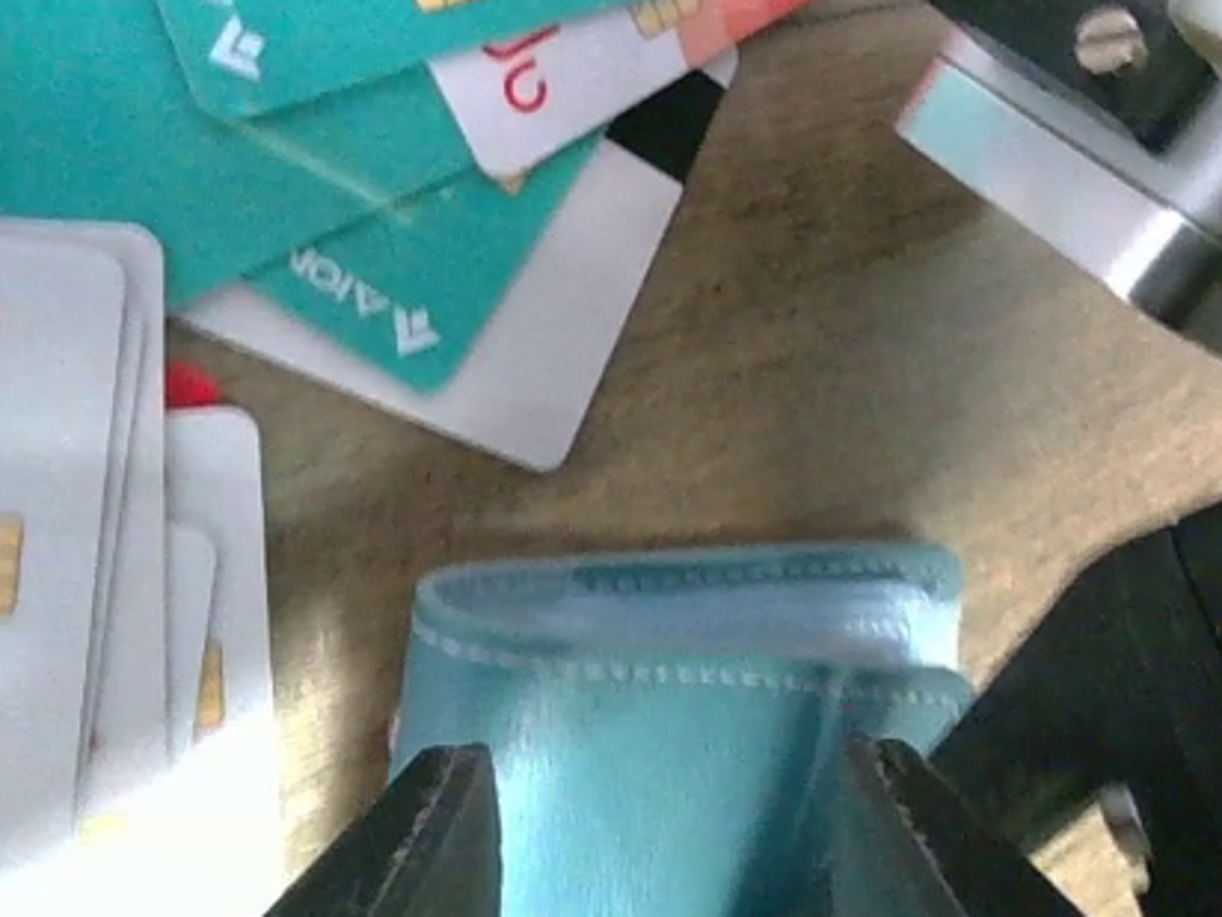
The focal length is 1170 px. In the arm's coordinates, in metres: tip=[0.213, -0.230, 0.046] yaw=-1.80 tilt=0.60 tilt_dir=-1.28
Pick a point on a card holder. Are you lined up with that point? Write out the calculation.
Card holder: pixel (665, 704)
Where the gripper would land, going straight down: (542, 704)
Gap right in the image ≈ 0.014 m
Gap up in the image ≈ -0.003 m
Image right, in the arm's axes = (cos(yaw), sin(yaw)) = (cos(-1.80), sin(-1.80)) = (-0.227, -0.974)
Image up, in the arm's axes = (-sin(yaw), cos(yaw)) = (0.974, -0.227)
Move = gap right × image right + gap up × image up = 0.014 × (-0.227, -0.974) + (-0.003) × (0.974, -0.227) = (-0.006, -0.013) m
Goal = tip + move = (0.213, -0.230) + (-0.006, -0.013) = (0.207, -0.243) m
Length of the move = √((-0.006)² + (-0.013)²) = 0.014 m
Lined up (within 0.02 m)? 0.014 < 0.02, so yes
